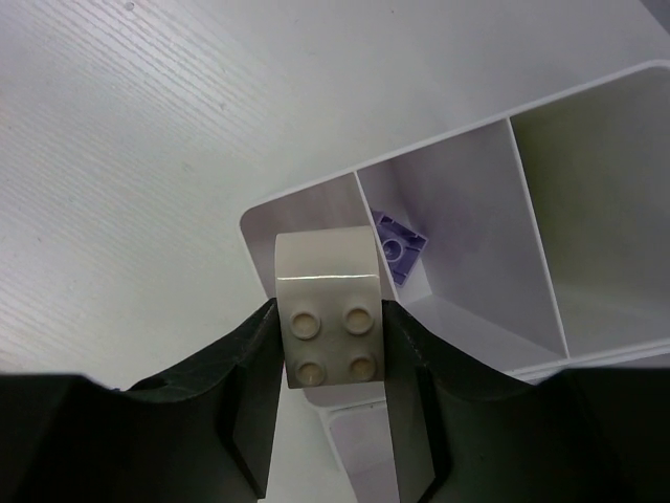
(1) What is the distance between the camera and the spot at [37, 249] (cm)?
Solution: 21.0 centimetres.
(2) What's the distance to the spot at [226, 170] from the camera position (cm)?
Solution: 22.7 centimetres.
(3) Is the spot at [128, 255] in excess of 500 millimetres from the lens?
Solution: No.
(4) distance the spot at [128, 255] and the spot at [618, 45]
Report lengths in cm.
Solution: 33.6 centimetres.
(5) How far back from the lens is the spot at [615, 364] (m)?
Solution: 0.148 metres.
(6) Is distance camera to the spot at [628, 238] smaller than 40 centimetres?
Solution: Yes.
